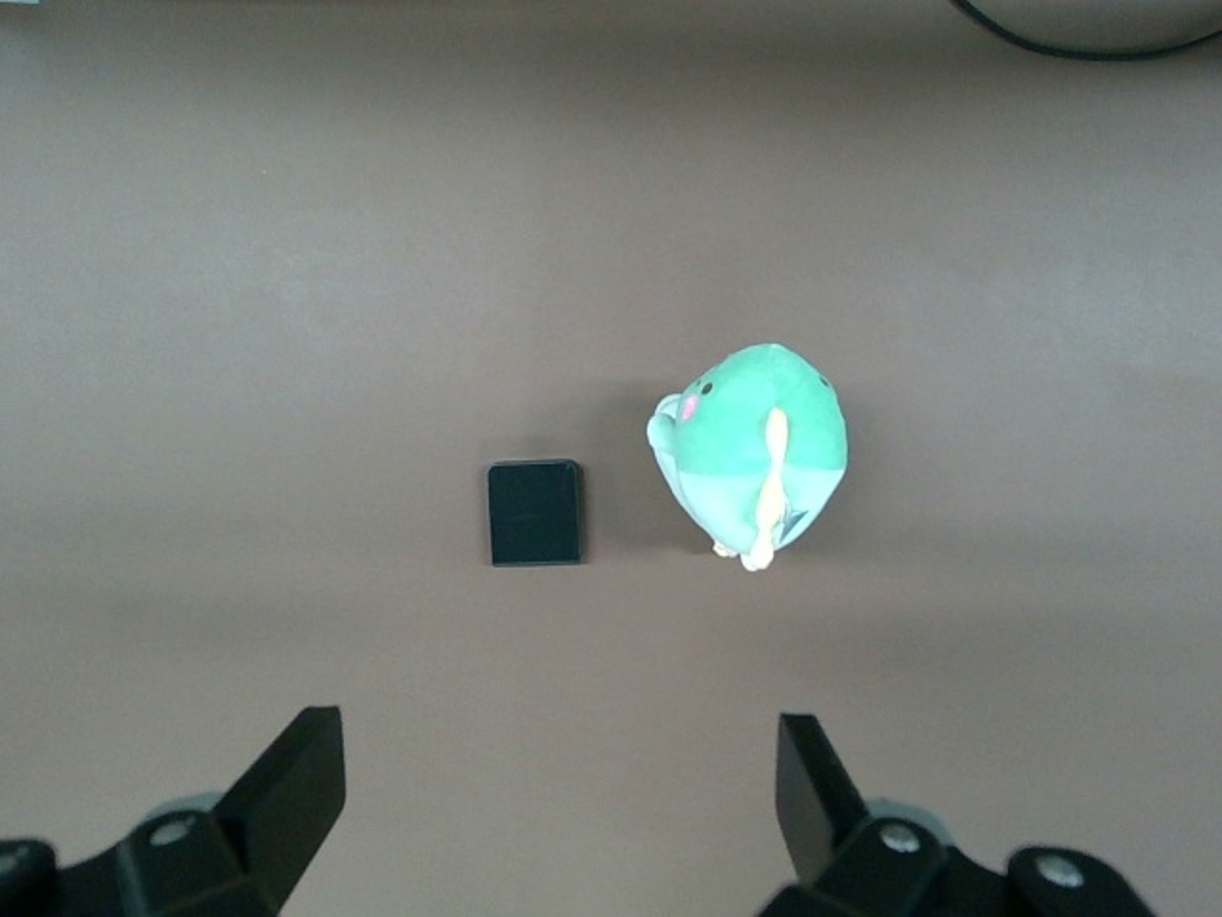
(1) open gripper how much for the green plush toy?
Solution: Something like 112 millimetres.
(2) Estimate the camera's range to the green plush toy.
Solution: 411 millimetres, roughly.
